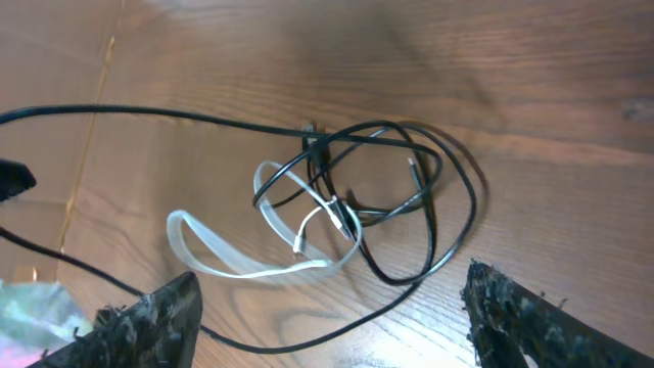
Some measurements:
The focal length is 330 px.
Looking at this photo, what's the depth of pixel <64, 78>?
a. 82.9 cm
b. 205.4 cm
c. 52.6 cm
d. 130.5 cm
a
Which is nearer in depth, pixel <491, 115> or pixel <205, 103>?
a. pixel <491, 115>
b. pixel <205, 103>
a
From where the camera sits, does pixel <441, 72> lie nearer than pixel <285, 89>?
a. No
b. Yes
b
Relative to the camera, is pixel <21, 152> farther off than pixel <470, 143>?
a. Yes
b. No
a
How far are pixel <491, 115> and pixel <285, 89> from each other?
a. 26.0 cm
b. 7.3 cm
c. 13.8 cm
d. 3.9 cm
a
I'm wondering how far pixel <64, 78> is from pixel <470, 143>.
a. 97.8 cm
b. 62.6 cm
a
